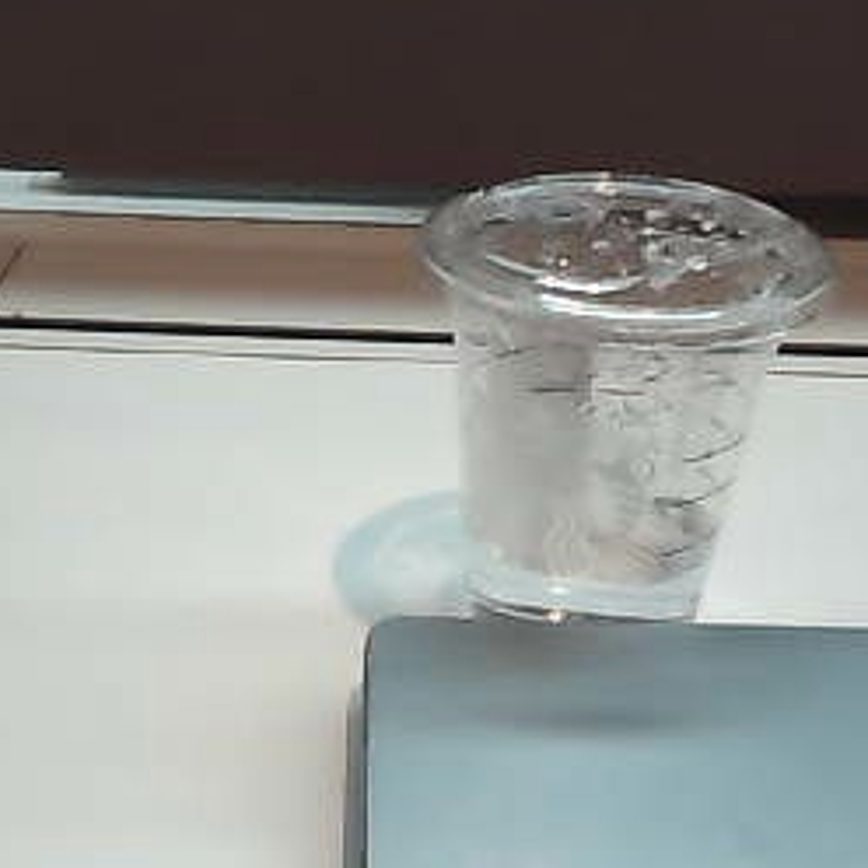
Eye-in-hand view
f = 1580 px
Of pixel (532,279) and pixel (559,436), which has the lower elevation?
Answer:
The one that's lower is pixel (559,436).
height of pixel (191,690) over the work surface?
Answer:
Measured up from the work surface, pixel (191,690) is at 0.000 m.
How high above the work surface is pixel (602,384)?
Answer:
Relative to the work surface, the height of pixel (602,384) is 0.083 m.
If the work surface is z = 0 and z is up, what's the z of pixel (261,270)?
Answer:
Relative to the work surface, the height of pixel (261,270) is 0.000 m.
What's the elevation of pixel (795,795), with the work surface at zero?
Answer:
Relative to the work surface, the height of pixel (795,795) is 0.019 m.
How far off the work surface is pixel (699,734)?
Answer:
Relative to the work surface, the height of pixel (699,734) is 0.019 m.
